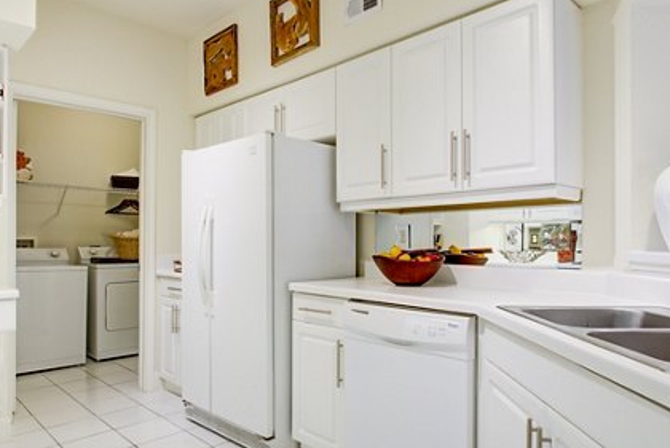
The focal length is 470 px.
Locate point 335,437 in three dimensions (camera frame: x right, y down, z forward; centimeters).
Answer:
(0, 103, 221)

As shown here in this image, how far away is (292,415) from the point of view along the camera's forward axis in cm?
243

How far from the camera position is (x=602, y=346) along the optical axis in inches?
41.7

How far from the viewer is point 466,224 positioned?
103 inches

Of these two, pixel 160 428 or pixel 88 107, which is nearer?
pixel 160 428

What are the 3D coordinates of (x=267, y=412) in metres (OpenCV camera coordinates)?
(-0.35, 0.97, 2.36)

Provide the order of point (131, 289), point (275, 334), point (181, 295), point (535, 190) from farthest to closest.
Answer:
point (131, 289) > point (181, 295) > point (275, 334) > point (535, 190)

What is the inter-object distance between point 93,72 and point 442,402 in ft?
10.6

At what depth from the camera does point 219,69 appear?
3581 millimetres

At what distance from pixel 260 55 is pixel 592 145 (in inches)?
85.0

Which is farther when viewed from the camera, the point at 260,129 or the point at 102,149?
the point at 102,149

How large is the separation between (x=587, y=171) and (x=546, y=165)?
340 mm

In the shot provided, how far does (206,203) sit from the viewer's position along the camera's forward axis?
2.72 meters

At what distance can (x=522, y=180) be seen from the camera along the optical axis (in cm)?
206

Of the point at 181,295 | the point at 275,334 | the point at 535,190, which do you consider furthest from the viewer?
the point at 181,295

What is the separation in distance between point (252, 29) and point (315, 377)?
2446 mm

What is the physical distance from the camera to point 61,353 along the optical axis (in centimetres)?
394

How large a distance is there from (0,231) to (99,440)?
1.41 meters

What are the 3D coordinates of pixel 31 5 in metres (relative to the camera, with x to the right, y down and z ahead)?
(-1.57, -1.13, 2.36)

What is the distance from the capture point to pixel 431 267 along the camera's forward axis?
2.34m

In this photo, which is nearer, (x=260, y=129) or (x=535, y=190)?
(x=535, y=190)

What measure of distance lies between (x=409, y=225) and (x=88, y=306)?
10.9 ft

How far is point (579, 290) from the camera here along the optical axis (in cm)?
210
